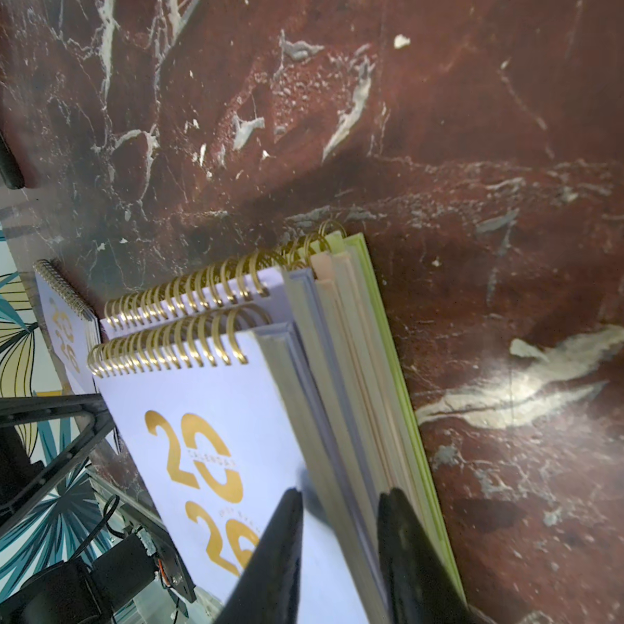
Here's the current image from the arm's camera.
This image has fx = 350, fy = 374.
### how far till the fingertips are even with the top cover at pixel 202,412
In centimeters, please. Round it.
About 3 cm.

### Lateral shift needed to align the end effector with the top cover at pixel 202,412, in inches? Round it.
2 in to the left.

